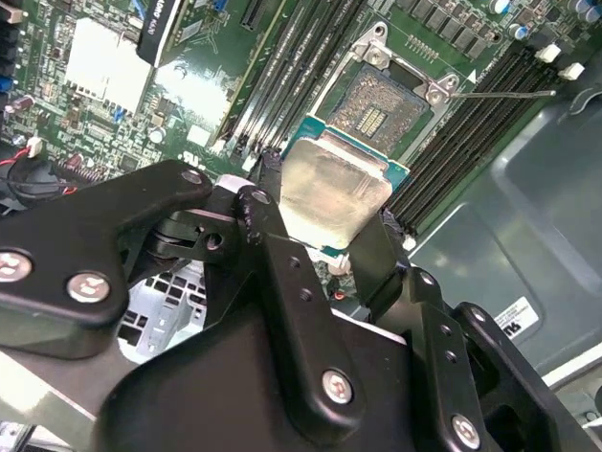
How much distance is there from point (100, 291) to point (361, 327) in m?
0.06

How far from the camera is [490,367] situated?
0.327ft

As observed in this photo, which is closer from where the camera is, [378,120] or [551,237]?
[551,237]

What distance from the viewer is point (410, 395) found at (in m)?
0.08

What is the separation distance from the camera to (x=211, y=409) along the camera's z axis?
0.184 feet

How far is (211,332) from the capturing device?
2.72 inches

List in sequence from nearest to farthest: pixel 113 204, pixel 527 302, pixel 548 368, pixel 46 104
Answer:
1. pixel 113 204
2. pixel 548 368
3. pixel 527 302
4. pixel 46 104

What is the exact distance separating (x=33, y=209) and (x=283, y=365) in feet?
0.17

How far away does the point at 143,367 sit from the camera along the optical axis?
59 mm

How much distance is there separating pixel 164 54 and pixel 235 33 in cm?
7.0

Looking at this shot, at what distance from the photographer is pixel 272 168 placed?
13.6 cm

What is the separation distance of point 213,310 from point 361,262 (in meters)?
0.07

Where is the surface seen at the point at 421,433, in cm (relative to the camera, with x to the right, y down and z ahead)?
(2.1, 3.7, 6.7)

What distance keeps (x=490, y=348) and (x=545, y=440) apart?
0.03 m

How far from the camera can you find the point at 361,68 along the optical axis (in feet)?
0.75

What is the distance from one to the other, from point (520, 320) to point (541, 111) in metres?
0.14

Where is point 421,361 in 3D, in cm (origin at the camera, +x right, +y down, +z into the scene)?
(2.6, 2.9, 8.2)

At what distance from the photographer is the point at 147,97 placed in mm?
243

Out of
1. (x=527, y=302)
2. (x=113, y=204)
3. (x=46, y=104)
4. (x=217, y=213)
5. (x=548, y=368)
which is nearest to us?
(x=113, y=204)

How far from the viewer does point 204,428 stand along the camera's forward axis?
0.174 ft

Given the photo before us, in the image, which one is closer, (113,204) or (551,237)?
(113,204)

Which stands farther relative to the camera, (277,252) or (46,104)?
(46,104)

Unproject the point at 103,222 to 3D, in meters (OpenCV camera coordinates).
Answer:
(-0.038, -0.001, 0.073)
